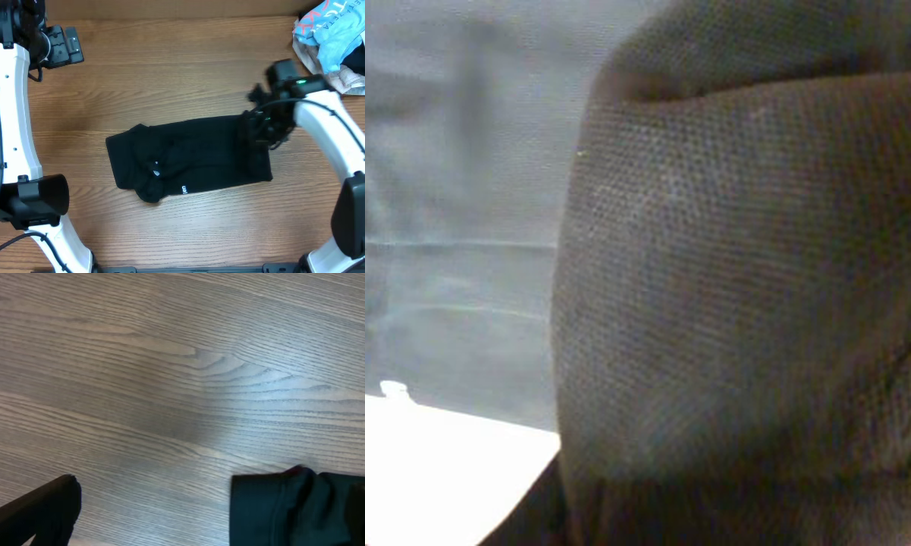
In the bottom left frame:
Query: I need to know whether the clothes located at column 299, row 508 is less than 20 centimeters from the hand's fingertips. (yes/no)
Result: no
